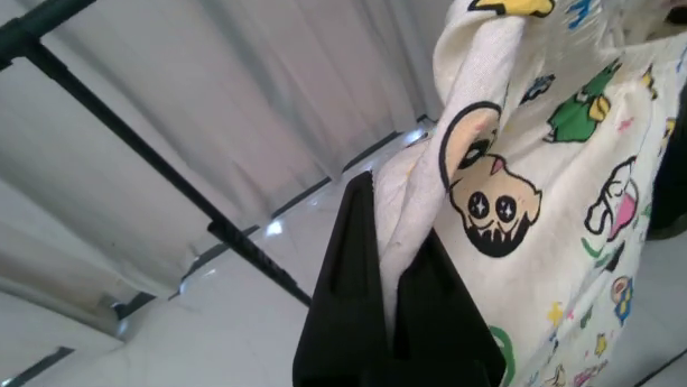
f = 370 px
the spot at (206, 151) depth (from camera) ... 1.5 metres.
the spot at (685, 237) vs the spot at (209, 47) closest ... The spot at (685, 237).
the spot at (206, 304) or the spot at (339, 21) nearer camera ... The spot at (339, 21).
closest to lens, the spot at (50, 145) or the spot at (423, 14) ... The spot at (50, 145).
